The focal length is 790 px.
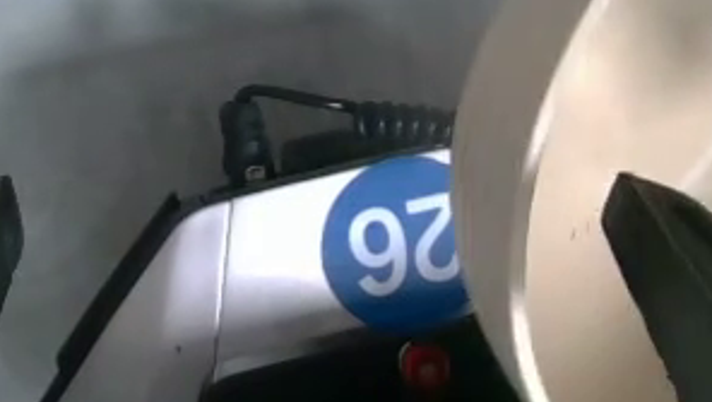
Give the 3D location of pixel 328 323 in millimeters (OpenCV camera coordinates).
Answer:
(-17, 68, 435)

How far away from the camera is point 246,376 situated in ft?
1.405

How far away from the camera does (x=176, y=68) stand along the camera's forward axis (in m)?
0.628

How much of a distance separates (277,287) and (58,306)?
0.294 m

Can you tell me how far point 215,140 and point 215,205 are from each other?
243 millimetres

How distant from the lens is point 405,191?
1.432ft

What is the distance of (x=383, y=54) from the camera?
67.1cm

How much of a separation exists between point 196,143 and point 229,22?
101mm

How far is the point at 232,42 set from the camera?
0.637 meters

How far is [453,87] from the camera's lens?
2.275 ft

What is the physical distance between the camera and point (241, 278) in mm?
418

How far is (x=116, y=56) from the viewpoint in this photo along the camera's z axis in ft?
2.015

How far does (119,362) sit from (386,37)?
37.3 centimetres

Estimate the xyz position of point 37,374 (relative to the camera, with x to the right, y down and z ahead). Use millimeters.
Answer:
(-271, 147, 631)

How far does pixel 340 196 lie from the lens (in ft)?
1.403

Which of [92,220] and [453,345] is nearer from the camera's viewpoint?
[453,345]

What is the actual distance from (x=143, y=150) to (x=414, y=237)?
28.7cm

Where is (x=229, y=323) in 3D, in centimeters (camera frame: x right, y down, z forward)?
(-7.0, 6.7, 42.0)

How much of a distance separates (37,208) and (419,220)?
13.40 inches
